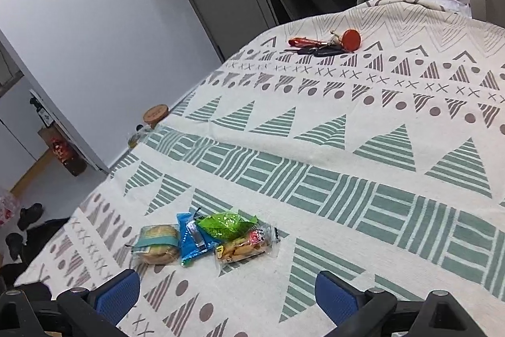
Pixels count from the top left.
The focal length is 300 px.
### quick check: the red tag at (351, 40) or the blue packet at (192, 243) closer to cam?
The blue packet

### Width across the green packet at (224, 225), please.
2.9 cm

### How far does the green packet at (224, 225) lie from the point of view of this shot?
28.5 cm

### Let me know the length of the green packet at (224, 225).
5.5 cm

